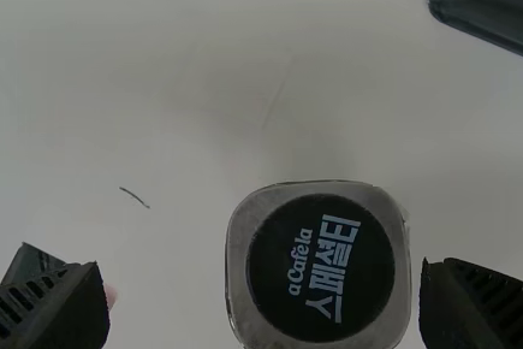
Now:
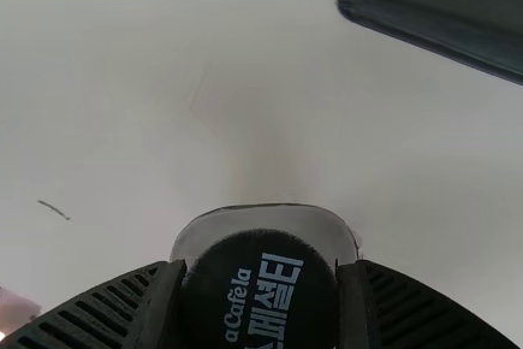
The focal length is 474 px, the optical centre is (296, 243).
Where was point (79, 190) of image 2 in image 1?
[160, 179]
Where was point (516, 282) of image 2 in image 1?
out of view
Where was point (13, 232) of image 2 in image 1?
[94, 217]
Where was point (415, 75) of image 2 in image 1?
[505, 80]
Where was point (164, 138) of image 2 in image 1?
[246, 132]
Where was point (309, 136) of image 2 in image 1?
[392, 138]
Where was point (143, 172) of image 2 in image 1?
[224, 165]
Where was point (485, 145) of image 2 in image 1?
out of view
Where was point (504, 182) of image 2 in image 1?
out of view
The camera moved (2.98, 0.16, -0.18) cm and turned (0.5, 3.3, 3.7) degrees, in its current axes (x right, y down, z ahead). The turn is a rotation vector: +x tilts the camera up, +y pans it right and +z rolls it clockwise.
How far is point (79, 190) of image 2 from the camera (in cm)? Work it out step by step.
In image 1: (160, 179)
Lens distortion: small
Corrected for the turn = (160, 179) rotated by (-0.5, -3.3, -3.7) degrees = (126, 192)
Shift in x = 126 − 79 = 47 px
Pixels from centre = 126 − 296 = -170 px
Depth = (focal length × move right − pixels from centre × move ahead) / shift = (474 × 2.98 − (-170) × (-0.18)) / 47 = (1412.52 − 30.6) / 47 = 1381.92 / 47 = 29.4 cm
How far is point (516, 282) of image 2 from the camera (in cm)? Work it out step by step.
In image 1: out of view, so can't triangulate
Estimated depth ≈ 28.8 cm
